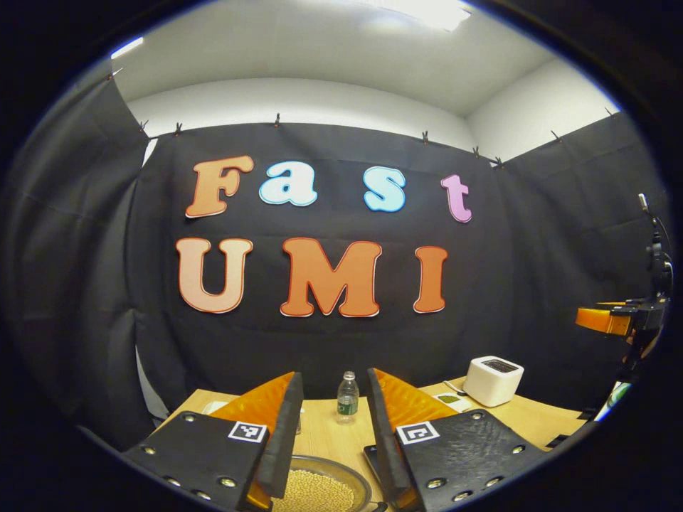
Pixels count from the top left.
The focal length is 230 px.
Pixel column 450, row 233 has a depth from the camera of 92 cm.
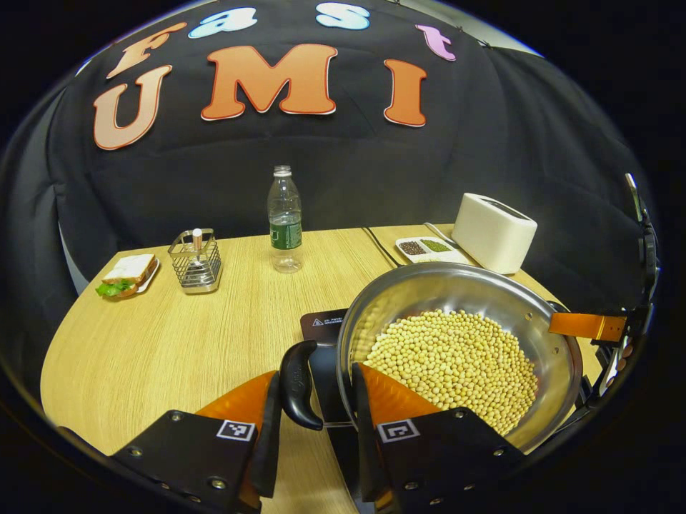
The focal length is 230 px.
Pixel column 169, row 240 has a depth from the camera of 60 cm.
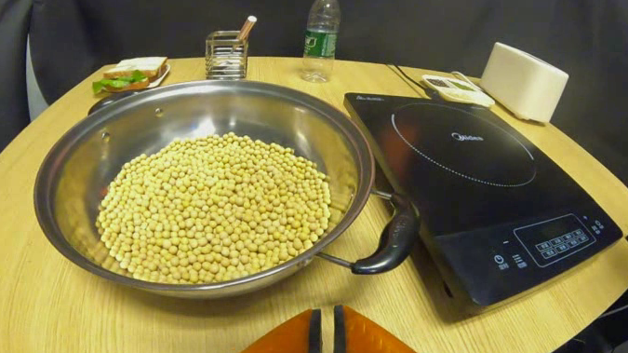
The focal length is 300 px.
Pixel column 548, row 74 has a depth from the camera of 46 cm.
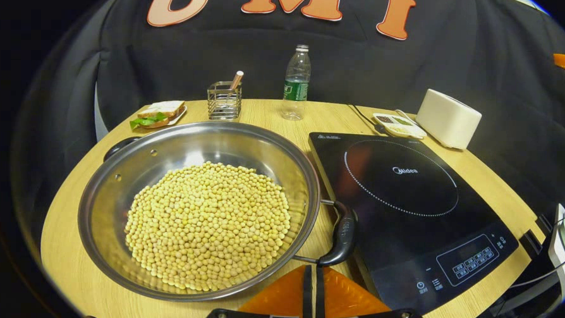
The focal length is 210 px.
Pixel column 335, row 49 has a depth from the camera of 65 cm.
